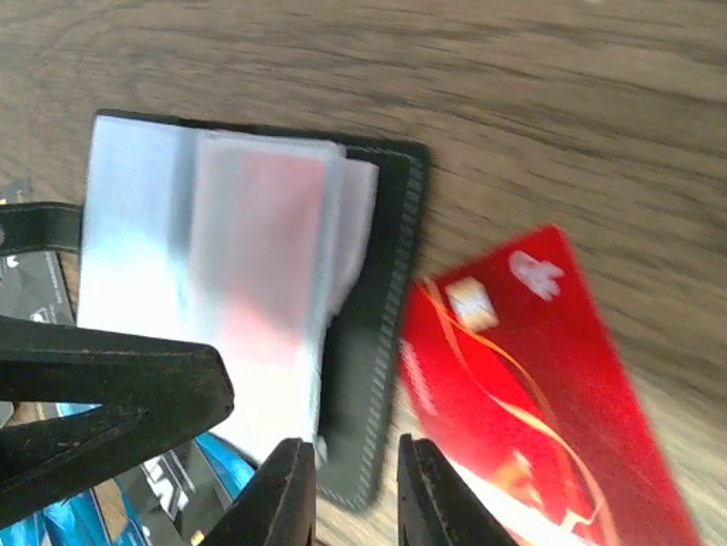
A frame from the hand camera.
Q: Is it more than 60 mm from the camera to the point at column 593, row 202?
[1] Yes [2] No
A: 1
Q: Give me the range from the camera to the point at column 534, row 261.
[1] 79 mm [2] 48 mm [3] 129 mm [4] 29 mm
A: 3
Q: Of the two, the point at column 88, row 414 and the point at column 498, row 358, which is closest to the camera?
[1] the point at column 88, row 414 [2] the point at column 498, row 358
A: 1
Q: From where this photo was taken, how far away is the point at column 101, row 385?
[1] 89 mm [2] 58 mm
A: 1
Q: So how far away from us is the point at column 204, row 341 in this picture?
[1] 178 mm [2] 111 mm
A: 1
